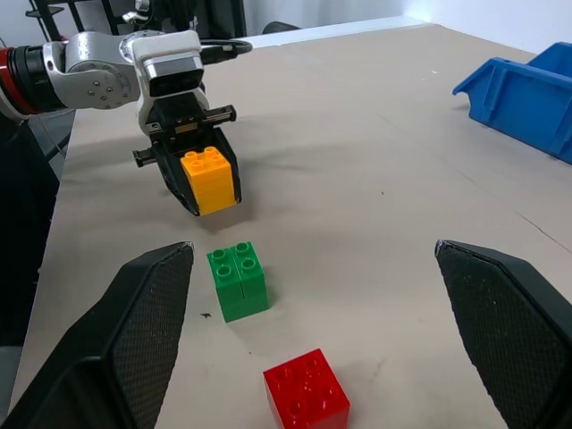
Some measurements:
### Pixel (206, 228) is it farther from camera than pixel (201, 313)?
Yes

### depth check: pixel (331, 334) beyond pixel (121, 73)?
No

### How far back from the lens is pixel (138, 273) in inches?
2.9

### At what distance from the camera does pixel (194, 339) appear in inches?
8.7

